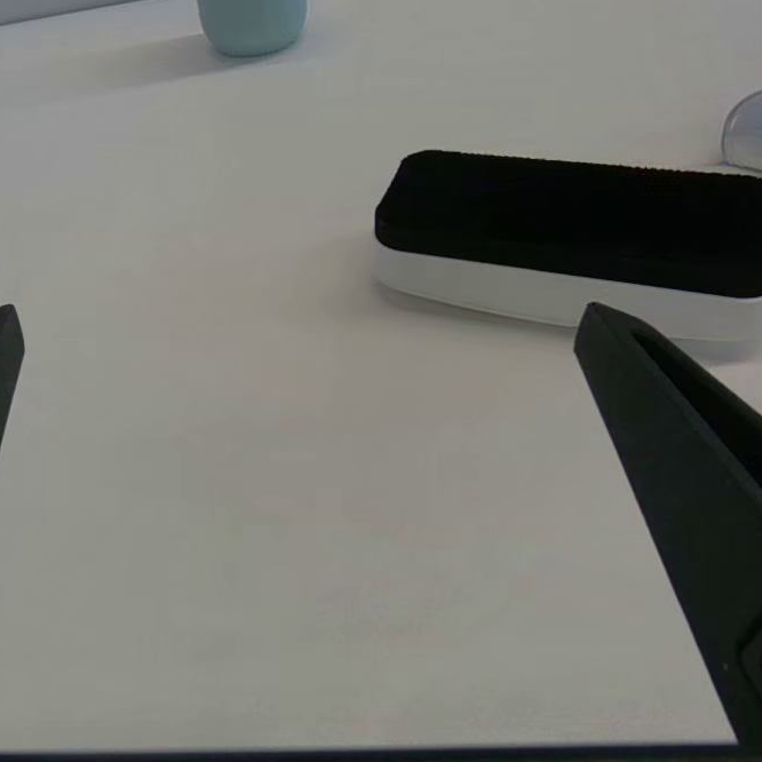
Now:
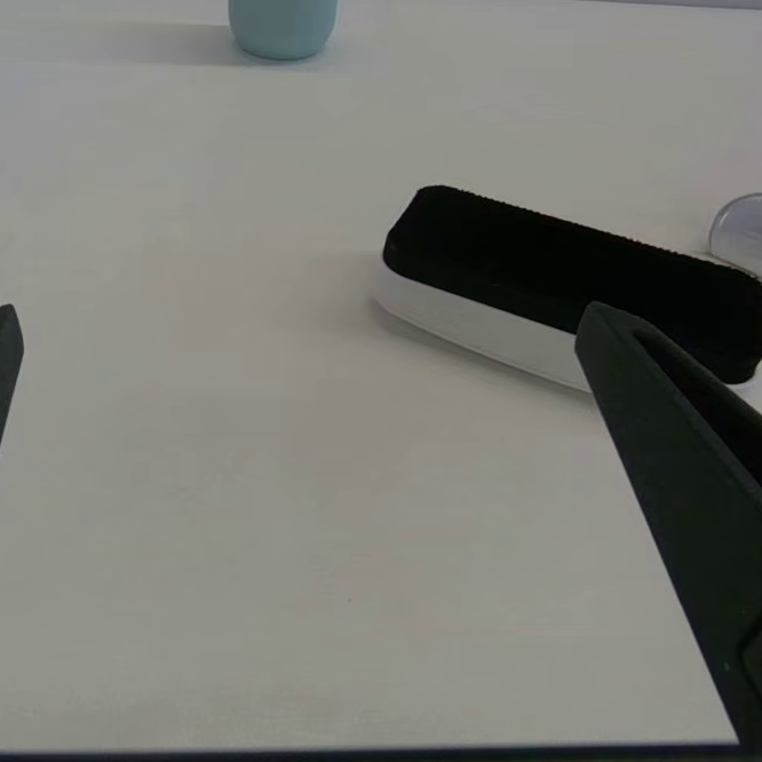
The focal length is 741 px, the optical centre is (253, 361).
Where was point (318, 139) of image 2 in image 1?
[306, 127]
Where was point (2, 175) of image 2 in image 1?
[6, 224]
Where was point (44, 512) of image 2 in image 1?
[81, 544]
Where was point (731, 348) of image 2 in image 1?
[750, 261]
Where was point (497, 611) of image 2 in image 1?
[538, 573]
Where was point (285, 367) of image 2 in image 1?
[298, 362]
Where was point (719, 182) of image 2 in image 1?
[727, 87]
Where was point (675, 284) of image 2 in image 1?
[682, 205]
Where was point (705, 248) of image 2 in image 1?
[718, 157]
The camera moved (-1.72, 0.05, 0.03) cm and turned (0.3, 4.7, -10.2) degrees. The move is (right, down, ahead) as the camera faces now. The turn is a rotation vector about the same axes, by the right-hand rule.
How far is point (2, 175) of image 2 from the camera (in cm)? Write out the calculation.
In image 1: (6, 224)
Lens distortion: small
Without the rotation = (6, 224) rotated by (-0.3, -4.7, 10.2) degrees = (-34, 176)
Disparity in x = -34 - 2 = -36 px
Pixels from centre = -34 - 253 = -287 px
Depth = (focal length × move right - pixels from centre × move ahead) / disparity = (741 × (-1.72) - (-287) × 0.03) / (-36) = (-1274.52 - (-8.61)) / (-36) = -1265.91 / (-36) = 35.2 cm
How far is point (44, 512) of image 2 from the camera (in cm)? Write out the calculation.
In image 1: (81, 544)
Lens distortion: small
Without the rotation = (81, 544) rotated by (-0.3, -4.7, 10.2) degrees = (-16, 513)
Disparity in x = -16 - 44 = -60 px
Pixels from centre = -16 - 253 = -269 px
Depth = (focal length × move right - pixels from centre × move ahead) / disparity = (741 × (-1.72) - (-269) × 0.03) / (-60) = (-1274.52 - (-8.07)) / (-60) = -1266.45 / (-60) = 21.1 cm
